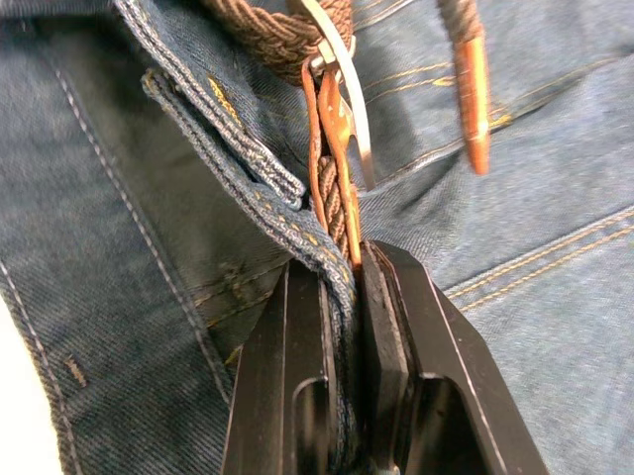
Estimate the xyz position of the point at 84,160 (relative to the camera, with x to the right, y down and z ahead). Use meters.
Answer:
(-0.078, -0.025, 0.130)

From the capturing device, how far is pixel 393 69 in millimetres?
167

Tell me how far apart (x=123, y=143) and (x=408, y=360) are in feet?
0.396

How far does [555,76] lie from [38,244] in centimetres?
23.9

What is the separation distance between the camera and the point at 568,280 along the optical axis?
158 mm

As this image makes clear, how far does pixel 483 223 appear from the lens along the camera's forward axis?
0.503ft

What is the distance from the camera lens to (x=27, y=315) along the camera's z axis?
10.1cm

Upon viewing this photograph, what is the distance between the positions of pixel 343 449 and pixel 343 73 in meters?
0.080

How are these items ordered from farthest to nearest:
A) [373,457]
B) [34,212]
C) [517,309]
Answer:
[517,309] > [34,212] > [373,457]

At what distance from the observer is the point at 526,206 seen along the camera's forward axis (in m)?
0.164

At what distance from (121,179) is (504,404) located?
0.414 ft

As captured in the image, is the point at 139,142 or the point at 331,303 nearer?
the point at 331,303

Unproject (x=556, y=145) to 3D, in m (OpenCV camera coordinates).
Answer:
(0.109, -0.040, 0.177)

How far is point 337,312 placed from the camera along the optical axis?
0.071 meters

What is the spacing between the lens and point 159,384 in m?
0.103

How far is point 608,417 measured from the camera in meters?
0.146

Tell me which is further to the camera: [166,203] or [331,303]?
[166,203]
